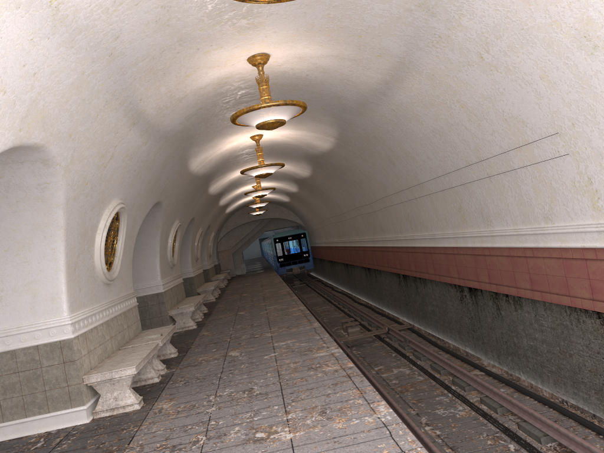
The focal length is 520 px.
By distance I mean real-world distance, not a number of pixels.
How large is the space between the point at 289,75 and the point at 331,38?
1.51 meters

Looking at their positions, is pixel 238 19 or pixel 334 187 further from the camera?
pixel 334 187

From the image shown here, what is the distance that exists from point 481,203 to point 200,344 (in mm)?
5619

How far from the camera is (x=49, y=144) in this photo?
15.7 feet

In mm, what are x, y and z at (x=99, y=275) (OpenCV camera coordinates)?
(-2804, 674, 7240)

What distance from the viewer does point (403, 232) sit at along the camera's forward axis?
1183 cm

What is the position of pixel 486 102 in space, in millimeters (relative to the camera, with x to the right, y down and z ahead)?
(2114, -1420, 5980)

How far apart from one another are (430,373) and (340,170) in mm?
6300

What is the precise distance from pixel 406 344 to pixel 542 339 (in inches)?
160

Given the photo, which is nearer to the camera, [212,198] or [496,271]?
[496,271]

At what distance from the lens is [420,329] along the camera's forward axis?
1202 cm

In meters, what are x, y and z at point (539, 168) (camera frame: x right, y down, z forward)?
(2.65, -0.64, 5.84)

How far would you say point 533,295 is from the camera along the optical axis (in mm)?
6664

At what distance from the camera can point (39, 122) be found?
4423mm

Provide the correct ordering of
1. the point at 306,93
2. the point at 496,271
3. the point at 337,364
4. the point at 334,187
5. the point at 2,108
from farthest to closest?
1. the point at 334,187
2. the point at 306,93
3. the point at 496,271
4. the point at 337,364
5. the point at 2,108

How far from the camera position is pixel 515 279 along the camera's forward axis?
7.07 m

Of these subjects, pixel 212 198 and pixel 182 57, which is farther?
pixel 212 198

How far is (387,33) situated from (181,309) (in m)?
8.28

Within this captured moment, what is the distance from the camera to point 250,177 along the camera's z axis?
1841 centimetres

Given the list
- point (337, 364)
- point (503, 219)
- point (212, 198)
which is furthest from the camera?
point (212, 198)

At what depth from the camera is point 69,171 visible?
5504 millimetres

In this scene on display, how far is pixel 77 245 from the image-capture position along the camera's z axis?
6.34 meters

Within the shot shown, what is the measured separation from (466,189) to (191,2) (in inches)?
192
